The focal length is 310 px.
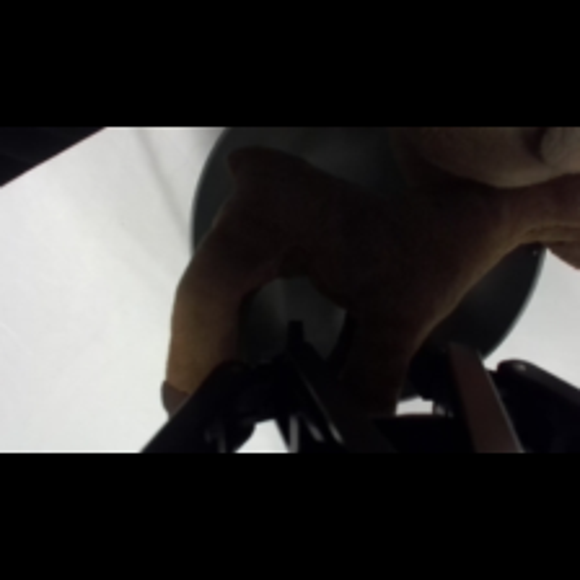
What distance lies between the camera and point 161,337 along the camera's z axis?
244mm

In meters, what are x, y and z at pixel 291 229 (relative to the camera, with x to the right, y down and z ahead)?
(0.000, -0.025, 0.121)

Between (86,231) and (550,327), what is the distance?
0.34m

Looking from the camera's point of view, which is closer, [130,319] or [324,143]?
[324,143]

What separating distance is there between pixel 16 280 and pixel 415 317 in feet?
0.96

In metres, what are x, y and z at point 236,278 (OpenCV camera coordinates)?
(-0.020, -0.006, 0.117)

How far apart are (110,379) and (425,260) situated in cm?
25.5

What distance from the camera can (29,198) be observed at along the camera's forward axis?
234mm

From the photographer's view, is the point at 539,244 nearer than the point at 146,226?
Yes

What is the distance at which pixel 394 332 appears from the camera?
11.0 centimetres

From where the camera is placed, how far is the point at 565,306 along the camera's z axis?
21.2 cm

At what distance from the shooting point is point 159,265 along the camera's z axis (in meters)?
0.23

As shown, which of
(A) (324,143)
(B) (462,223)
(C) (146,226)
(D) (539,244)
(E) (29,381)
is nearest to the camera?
(B) (462,223)

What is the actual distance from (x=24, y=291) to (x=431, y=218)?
295 mm

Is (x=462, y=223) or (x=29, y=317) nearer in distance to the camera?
(x=462, y=223)

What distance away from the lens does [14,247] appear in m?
0.24

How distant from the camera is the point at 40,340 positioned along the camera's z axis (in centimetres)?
25.4

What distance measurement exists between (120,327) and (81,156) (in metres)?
0.13

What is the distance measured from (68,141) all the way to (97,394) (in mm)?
196

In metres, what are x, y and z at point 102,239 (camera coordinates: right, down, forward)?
(-0.141, -0.041, 0.235)

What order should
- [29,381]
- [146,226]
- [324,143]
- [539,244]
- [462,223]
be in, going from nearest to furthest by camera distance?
1. [462,223]
2. [539,244]
3. [324,143]
4. [146,226]
5. [29,381]

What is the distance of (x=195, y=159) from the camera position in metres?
0.22

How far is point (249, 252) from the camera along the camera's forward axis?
0.12 meters
